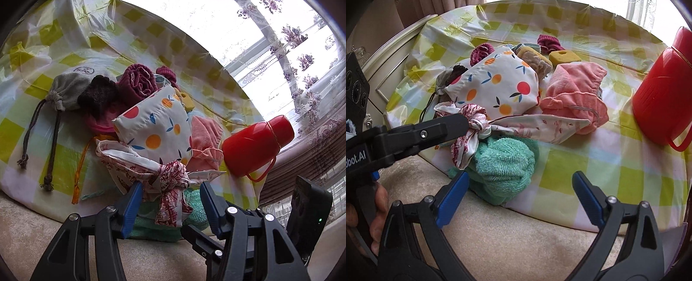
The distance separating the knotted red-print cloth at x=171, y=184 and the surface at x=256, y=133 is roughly 30.3 cm.
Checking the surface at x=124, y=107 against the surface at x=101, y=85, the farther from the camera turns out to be the surface at x=124, y=107.
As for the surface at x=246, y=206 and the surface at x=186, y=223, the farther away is the surface at x=246, y=206.
